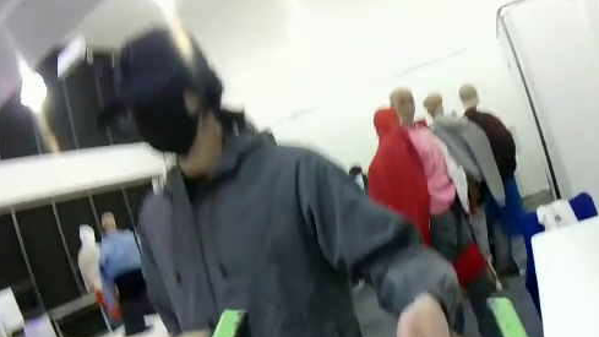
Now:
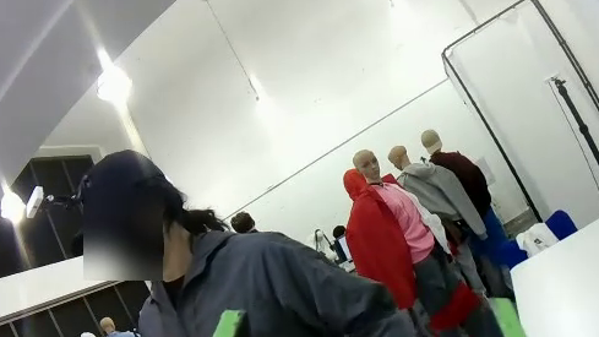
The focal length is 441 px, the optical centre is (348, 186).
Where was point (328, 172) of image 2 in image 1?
[357, 109]
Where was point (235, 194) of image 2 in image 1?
[261, 113]
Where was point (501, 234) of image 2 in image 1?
[519, 205]
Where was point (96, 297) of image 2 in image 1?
[102, 197]
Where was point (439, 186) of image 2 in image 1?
[467, 143]
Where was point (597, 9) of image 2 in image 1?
out of view
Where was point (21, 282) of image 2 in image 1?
[29, 170]
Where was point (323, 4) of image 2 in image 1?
out of view
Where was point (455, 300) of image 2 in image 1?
[463, 258]
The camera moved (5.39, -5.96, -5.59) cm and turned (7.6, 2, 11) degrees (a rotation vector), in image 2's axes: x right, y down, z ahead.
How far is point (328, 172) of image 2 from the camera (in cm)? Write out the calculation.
Same point in image 1: (357, 109)
Lens distortion: small
Without the rotation = (357, 109) rotated by (-7.6, -2, -11) degrees = (333, 169)
Parallax in x = 333 − 328 = 5 px, too small to triangulate
Depth by eye ≈ 672.5 cm
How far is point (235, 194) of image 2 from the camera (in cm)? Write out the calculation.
Same point in image 1: (261, 113)
Lens distortion: small
Without the rotation = (261, 113) rotated by (-7.6, -2, -11) degrees = (239, 191)
Parallax in x = 239 − 235 = 4 px, too small to triangulate
Depth by eye ≈ 692.8 cm
